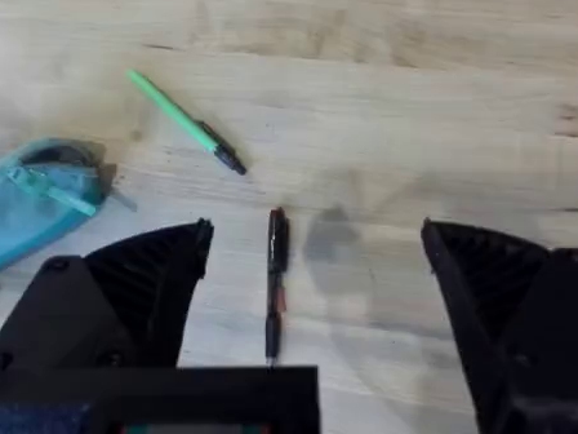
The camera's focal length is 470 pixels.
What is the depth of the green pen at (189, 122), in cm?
44.9
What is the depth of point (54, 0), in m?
0.46
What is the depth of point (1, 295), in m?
0.46
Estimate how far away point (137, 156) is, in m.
0.44
